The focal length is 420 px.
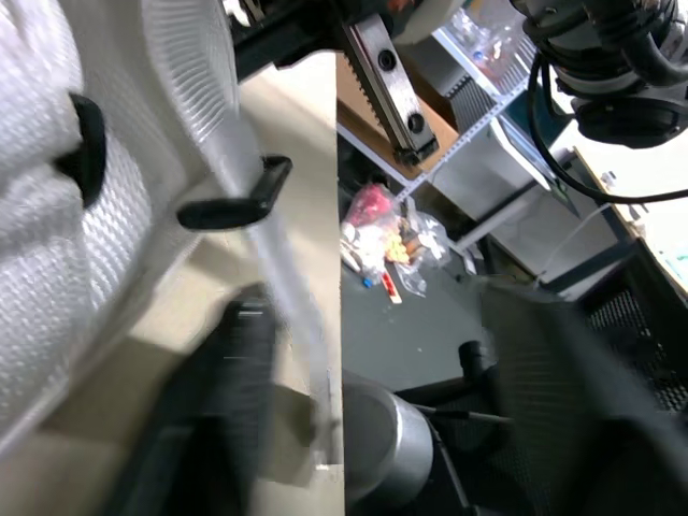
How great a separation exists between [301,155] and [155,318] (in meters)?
0.140

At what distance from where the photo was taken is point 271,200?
0.263 ft

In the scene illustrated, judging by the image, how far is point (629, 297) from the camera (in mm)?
397

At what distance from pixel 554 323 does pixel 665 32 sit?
0.725 feet

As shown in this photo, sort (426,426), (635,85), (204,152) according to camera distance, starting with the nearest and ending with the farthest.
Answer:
1. (204,152)
2. (635,85)
3. (426,426)

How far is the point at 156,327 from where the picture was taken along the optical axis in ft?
0.377

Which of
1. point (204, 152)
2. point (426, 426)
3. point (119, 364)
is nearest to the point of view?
point (204, 152)

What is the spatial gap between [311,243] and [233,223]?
0.379ft

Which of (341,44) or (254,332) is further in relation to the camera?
(341,44)

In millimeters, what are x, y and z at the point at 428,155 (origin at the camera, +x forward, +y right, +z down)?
(133, 27, -32)

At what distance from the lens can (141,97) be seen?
68mm

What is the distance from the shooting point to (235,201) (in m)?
0.076

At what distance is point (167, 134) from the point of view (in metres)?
0.072

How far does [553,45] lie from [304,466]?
0.259 m

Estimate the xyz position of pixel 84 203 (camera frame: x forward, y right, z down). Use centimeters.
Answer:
(6.0, -3.8, -0.8)

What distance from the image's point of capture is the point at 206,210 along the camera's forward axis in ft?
0.244

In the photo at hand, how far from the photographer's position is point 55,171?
56mm

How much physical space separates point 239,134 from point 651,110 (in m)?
0.263

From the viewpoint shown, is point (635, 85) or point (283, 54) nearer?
point (283, 54)

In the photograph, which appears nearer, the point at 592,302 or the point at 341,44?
the point at 341,44

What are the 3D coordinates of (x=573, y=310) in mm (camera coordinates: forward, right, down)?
(79, 43, 10)

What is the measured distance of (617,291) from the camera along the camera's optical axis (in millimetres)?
412

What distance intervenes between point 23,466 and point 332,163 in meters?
0.205
